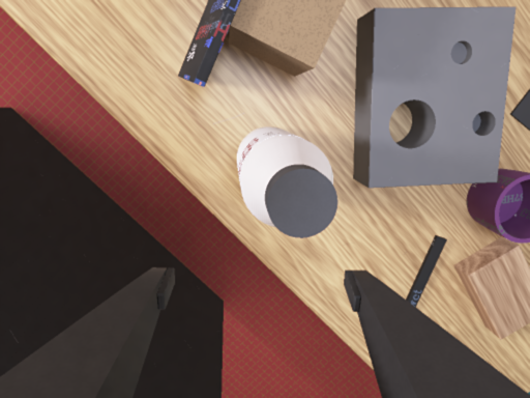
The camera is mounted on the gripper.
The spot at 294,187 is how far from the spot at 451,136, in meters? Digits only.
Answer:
0.168
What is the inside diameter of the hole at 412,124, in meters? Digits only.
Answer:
0.033
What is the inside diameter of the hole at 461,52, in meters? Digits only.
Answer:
0.015
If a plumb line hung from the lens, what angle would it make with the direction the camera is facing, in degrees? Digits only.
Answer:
14
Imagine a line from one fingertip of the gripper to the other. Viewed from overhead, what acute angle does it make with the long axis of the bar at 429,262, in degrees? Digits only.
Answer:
71
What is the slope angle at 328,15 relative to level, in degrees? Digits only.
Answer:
0
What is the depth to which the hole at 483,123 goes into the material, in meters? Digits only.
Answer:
0.017
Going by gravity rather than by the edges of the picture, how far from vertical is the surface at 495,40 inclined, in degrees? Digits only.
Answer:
90
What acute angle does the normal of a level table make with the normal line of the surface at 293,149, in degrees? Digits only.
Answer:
68
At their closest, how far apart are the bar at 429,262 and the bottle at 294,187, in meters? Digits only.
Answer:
0.130
